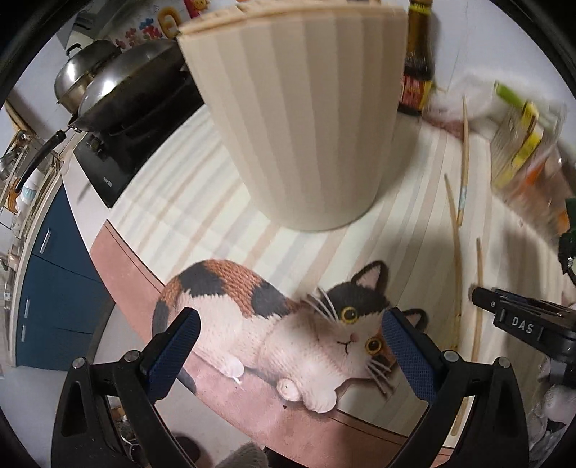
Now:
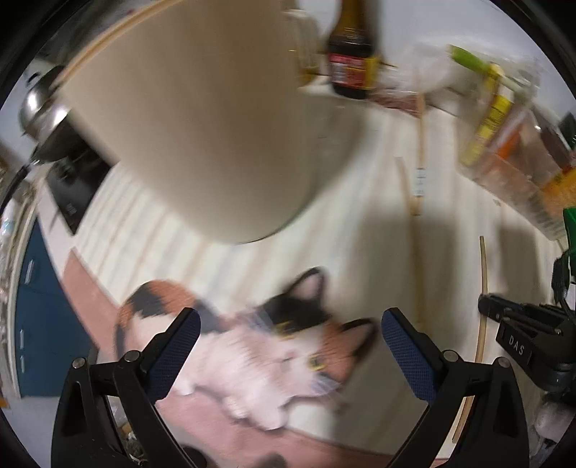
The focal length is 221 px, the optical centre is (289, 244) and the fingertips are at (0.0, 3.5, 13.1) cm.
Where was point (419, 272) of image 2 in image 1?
[458, 273]
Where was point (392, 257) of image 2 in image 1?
[439, 258]
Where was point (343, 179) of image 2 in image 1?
[400, 187]
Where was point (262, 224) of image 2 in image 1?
[334, 217]
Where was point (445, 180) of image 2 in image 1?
[481, 199]
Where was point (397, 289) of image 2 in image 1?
[441, 285]
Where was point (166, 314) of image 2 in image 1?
[222, 294]
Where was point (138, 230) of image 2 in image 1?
[194, 208]
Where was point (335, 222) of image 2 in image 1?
[394, 223]
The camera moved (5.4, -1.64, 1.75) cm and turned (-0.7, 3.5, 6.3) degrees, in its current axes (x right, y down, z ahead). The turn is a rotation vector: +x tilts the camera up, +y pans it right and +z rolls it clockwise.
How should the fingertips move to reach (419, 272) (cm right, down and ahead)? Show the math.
Match in image 1: (458, 273)
Lens distortion: too large to triangulate
Depth by eye ≈ 18.3 cm
Right of the camera ≈ 12.4 cm
Down from the camera ≈ 2.7 cm
From the fingertips = (right, down, depth) - fingertips = (12.4, 2.7, 18.3) - (0.0, 3.5, 13.1) = (12.4, -0.8, 5.2) cm
Would closing now pinch that exact spot? no
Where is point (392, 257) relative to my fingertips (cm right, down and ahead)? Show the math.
Match in image 1: (439, 258)
Lens distortion: too large to triangulate
Depth by eye ≈ 19.1 cm
Right of the camera ≈ 9.7 cm
Down from the camera ≈ 1.2 cm
From the fingertips = (right, down, depth) - fingertips = (9.7, 1.2, 19.1) - (0.0, 3.5, 13.1) = (9.7, -2.3, 6.0) cm
Would closing now pinch that exact spot? no
